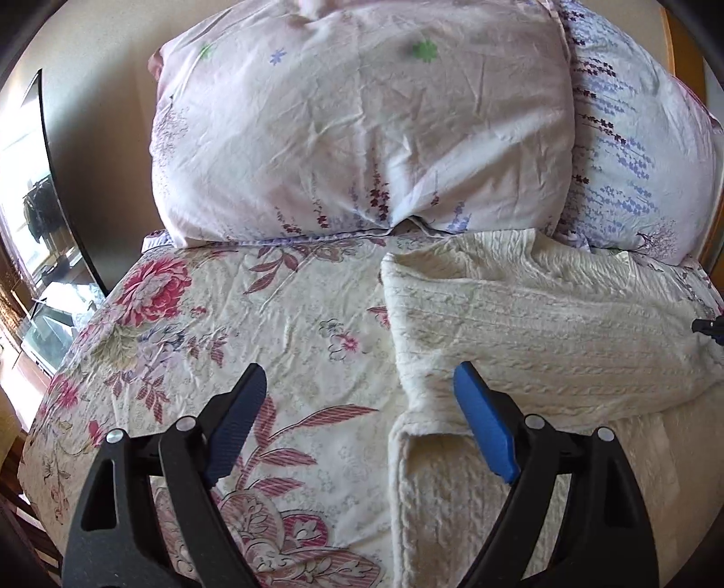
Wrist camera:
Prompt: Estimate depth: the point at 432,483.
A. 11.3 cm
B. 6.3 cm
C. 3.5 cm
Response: A

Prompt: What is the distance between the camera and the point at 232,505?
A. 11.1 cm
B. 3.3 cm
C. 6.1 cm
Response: A

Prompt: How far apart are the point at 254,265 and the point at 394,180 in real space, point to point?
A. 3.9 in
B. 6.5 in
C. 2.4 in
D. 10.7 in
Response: B

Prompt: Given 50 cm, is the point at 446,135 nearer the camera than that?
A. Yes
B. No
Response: A

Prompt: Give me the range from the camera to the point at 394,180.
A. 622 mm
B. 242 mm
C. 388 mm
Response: B

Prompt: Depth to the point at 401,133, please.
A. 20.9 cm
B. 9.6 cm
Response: A

